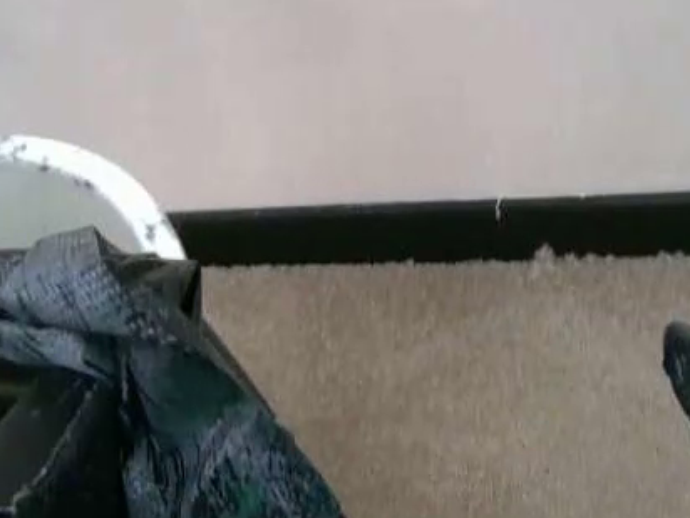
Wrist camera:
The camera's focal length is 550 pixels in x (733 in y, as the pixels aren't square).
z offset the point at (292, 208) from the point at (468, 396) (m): 0.096
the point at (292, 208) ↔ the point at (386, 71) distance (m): 0.144
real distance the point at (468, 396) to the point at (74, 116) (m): 0.411
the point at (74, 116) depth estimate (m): 0.524
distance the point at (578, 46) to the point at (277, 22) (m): 0.241
